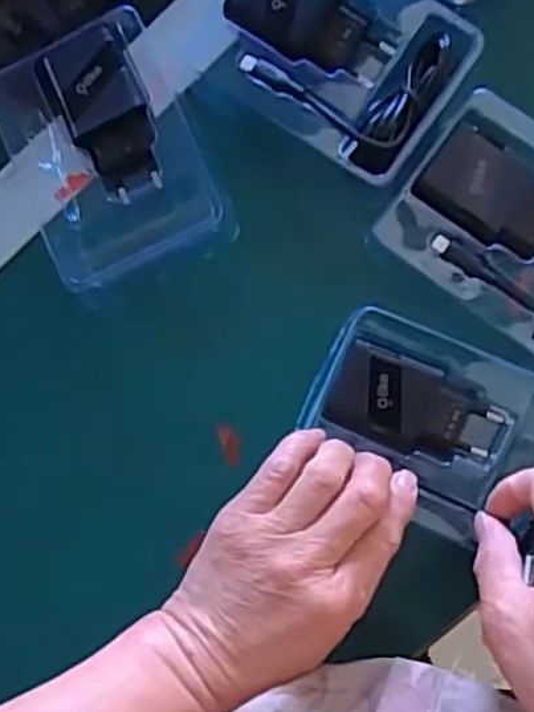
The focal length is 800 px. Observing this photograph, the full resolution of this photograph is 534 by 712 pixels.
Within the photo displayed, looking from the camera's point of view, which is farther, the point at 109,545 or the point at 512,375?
the point at 109,545

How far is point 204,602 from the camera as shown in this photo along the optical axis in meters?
0.346

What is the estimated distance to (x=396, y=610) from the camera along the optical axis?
0.411m

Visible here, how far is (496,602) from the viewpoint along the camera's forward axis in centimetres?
32.6

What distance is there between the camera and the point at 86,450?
0.454m

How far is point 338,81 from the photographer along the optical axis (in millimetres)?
398

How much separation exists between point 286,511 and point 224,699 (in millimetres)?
86

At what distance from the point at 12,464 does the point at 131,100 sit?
20.9 centimetres

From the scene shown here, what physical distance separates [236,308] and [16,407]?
134mm

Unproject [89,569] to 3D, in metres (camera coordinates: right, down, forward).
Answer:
(-0.109, 0.131, 0.476)

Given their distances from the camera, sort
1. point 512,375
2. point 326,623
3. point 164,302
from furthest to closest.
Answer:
point 164,302 > point 512,375 > point 326,623

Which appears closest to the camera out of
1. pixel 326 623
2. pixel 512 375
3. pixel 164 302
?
pixel 326 623

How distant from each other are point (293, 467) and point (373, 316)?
85mm

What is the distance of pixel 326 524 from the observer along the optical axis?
335mm

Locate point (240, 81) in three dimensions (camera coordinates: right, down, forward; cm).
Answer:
(-1.4, -13.6, 41.0)

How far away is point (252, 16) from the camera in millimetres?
400

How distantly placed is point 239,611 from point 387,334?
14.8 centimetres

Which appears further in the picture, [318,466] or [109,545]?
[109,545]

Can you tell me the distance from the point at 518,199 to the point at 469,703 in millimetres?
229

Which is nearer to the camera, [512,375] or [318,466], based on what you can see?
[318,466]

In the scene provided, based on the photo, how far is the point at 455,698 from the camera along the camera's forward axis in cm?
34.1

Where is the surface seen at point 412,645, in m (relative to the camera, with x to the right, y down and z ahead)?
(0.076, 0.150, 0.407)

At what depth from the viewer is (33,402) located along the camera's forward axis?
43.6 cm
